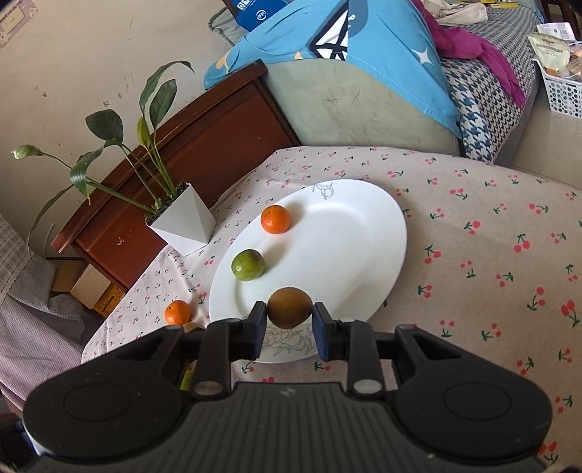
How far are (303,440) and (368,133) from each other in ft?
1.339

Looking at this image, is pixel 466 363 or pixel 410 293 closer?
pixel 466 363

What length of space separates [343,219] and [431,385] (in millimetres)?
216

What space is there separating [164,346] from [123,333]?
37.0 centimetres

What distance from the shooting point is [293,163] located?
42.8cm

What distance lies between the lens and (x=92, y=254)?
389 mm

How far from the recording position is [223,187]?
0.484 meters

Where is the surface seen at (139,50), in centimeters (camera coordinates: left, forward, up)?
(45.1, 57.5, 59.3)

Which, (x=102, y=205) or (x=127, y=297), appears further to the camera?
(x=127, y=297)

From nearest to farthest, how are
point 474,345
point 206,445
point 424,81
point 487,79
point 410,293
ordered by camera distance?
point 206,445
point 474,345
point 410,293
point 424,81
point 487,79

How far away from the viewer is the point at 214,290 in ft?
0.919

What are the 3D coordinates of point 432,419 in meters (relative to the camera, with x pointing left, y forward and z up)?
(-0.030, 0.042, -0.036)

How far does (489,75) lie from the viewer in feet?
1.066

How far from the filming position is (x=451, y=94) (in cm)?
27.5

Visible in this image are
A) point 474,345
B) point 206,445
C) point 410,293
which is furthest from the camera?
point 410,293

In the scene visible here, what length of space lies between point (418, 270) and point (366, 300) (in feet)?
0.156

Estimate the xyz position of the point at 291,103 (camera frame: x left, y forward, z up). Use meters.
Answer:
(-0.008, 0.459, 0.263)

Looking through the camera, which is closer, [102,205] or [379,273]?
[379,273]

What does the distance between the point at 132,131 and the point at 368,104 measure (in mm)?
694

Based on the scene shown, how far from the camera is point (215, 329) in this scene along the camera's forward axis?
0.289ft

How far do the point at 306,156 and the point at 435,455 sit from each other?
1.398 ft

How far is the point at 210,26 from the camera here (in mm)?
514

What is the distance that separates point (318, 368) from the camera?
17.6 centimetres
